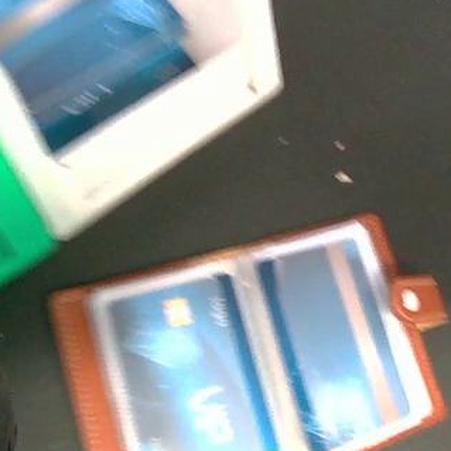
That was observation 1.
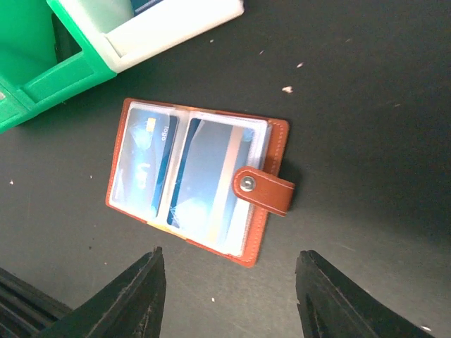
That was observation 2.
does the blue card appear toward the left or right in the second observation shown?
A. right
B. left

B.

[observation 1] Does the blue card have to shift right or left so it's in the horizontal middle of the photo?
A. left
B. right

A.

